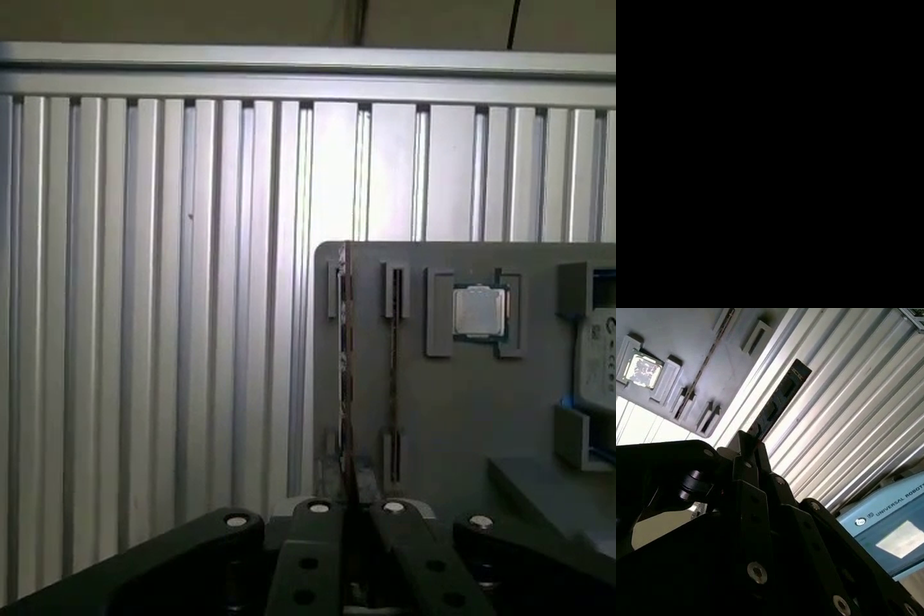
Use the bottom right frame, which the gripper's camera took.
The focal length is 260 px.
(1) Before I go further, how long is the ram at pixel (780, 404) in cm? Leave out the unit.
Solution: 4.8
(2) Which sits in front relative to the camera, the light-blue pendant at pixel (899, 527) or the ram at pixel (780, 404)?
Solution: ram
